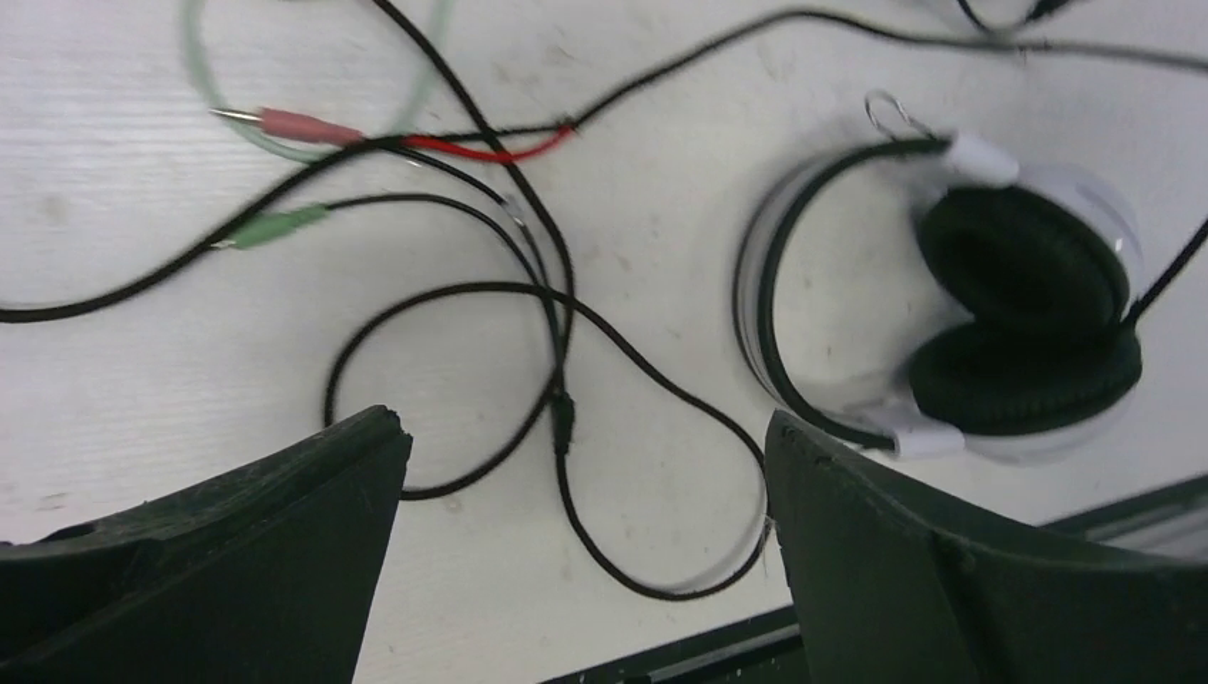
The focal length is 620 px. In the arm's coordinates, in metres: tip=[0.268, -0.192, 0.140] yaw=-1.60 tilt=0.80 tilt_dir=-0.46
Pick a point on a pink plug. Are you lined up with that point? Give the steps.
Pink plug: pixel (282, 124)
Spot straight below the gripper: (473, 341)
Error right in the picture ~ -0.067 m
Error up in the picture ~ 0.083 m
Picture right, in the arm's axes = (cos(yaw), sin(yaw)) = (cos(-1.60), sin(-1.60)) = (-0.029, -1.000)
Picture up, in the arm's axes = (-sin(yaw), cos(yaw)) = (1.000, -0.029)
Move = error right * picture right + error up * picture up = -0.067 * (-0.029, -1.000) + 0.083 * (1.000, -0.029) = (0.085, 0.065) m
Goal = tip + move = (0.268, -0.192) + (0.085, 0.065) = (0.353, -0.127) m
Distance to move = sqrt(0.085**2 + 0.065**2) = 0.107 m
Lined up (within 0.02 m)? 0.107 >= 0.02, so no
